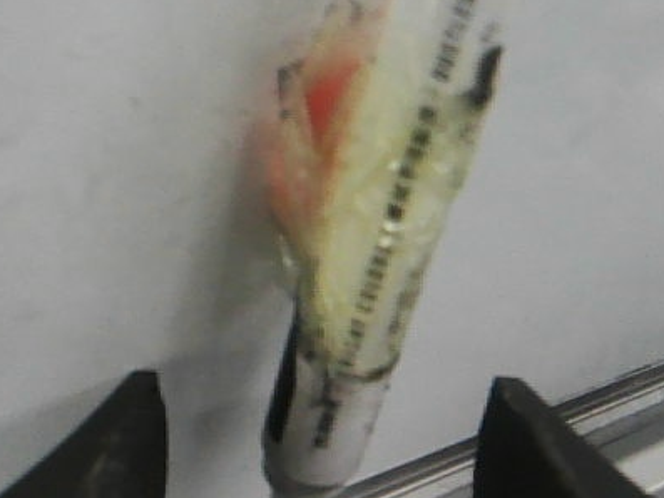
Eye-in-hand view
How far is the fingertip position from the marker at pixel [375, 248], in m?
around 0.033m
